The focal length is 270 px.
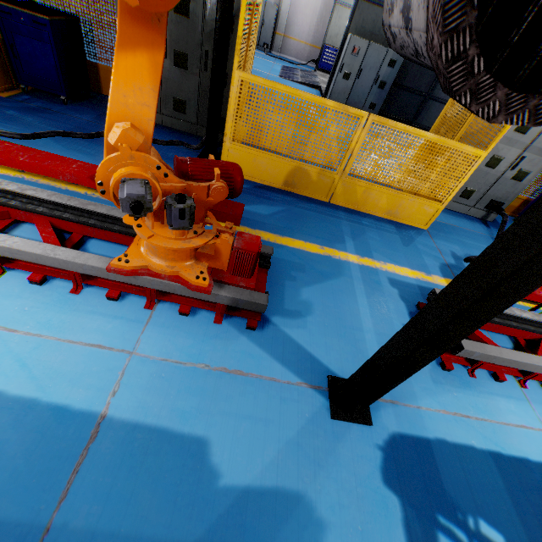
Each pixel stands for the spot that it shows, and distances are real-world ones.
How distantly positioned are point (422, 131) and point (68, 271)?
15.9 feet

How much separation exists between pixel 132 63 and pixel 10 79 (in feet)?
17.7

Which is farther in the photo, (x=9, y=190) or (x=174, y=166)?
(x=9, y=190)

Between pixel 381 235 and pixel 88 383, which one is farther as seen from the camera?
pixel 381 235

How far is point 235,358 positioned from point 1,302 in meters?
1.97

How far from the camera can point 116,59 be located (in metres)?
1.58

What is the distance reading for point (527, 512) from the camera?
2125 mm

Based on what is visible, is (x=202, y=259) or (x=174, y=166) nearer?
(x=174, y=166)

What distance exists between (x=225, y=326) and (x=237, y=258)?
69 centimetres

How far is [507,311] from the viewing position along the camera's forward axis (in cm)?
330

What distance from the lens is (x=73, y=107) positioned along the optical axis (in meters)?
5.01

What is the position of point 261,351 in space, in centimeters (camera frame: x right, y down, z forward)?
(-9, 74, 251)

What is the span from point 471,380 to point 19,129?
270 inches

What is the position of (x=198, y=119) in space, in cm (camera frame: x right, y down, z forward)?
(-143, -298, 534)

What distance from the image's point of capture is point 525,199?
672 centimetres

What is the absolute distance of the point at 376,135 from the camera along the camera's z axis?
4.15 meters

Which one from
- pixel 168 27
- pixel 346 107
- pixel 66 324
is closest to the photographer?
pixel 66 324

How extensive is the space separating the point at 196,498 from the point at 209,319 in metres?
1.32

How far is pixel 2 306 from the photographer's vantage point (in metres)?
2.20

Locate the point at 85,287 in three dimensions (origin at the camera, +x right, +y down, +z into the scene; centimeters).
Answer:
(-172, 15, 251)

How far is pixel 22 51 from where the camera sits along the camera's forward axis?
448cm

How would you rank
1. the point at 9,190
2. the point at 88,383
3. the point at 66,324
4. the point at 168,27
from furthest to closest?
the point at 168,27 → the point at 9,190 → the point at 66,324 → the point at 88,383

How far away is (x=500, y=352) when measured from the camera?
2754 mm
